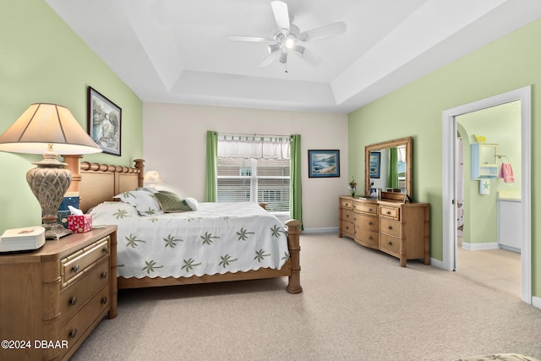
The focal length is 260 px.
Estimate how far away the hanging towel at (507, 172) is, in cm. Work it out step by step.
Opposite edges: (506, 162), (506, 183)
True size ~ 34.5 cm
Size in pixels = 183 - 162 = 21 px
Depth = focal length * true size / size in pixels = 260 * 34.5 / 21 = 427.1 cm
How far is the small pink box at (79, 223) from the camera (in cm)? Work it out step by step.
Opposite edges: (67, 223), (92, 223)
True size ~ 17.8 cm
Size in pixels = 92 - 67 = 25 px
Depth = focal length * true size / size in pixels = 260 * 17.8 / 25 = 185.1 cm
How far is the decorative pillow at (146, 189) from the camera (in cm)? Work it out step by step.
Opposite edges: (136, 188), (158, 192)
True size ~ 30.2 cm
Size in pixels = sqrt((158 - 136)**2 + (192 - 188)**2) = 22 px
Depth = focal length * true size / size in pixels = 260 * 30.2 / 22 = 356.9 cm
